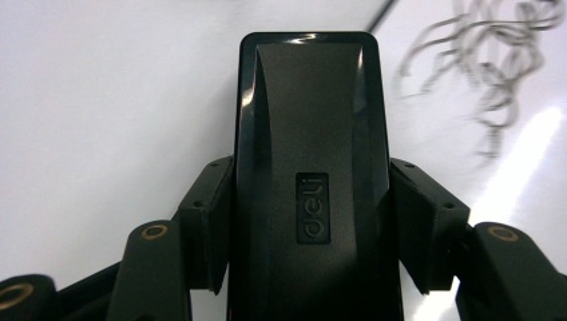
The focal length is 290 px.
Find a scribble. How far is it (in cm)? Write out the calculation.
Position in the image: (484, 32)
Edge pixels: (425, 29), (523, 78)
Size in pixels = sqrt((523 - 425)^2 + (78 - 29)^2) = 110 px
Actual size: about 4.7 cm
Distance from the camera = focal length * actual size / size in pixels = 290 * 4.7 / 110 = 12.4 cm
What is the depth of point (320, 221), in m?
0.078
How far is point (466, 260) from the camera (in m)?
0.063
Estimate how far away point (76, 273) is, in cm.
13.1
